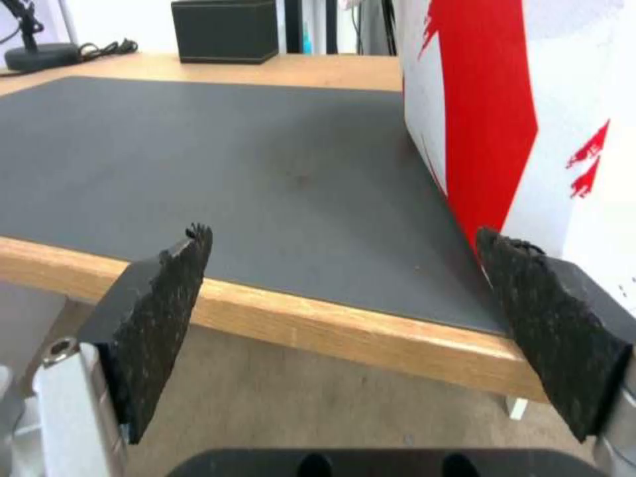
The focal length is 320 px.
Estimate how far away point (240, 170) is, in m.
0.33
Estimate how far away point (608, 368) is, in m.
0.07
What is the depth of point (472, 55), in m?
0.17
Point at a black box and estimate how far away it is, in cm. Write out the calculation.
Pixel: (217, 30)
Endpoints: (175, 31), (277, 31)
Size in pixels = 277 − 175 = 102 px
Real size ≈ 22.5 cm
Distance from the camera = focal length × real size ÷ size in pixels = 320 × 22.5 ÷ 102 = 70.6 cm
